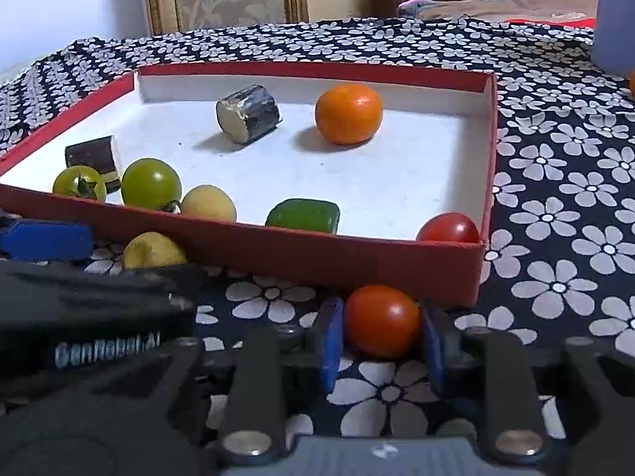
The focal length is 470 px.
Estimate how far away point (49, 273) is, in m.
0.102
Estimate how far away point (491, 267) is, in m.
0.199
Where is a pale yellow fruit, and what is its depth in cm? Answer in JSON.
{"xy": [146, 250], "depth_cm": 18.1}
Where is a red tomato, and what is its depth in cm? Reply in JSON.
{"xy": [381, 315], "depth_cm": 13.8}
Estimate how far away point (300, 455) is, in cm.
5.5
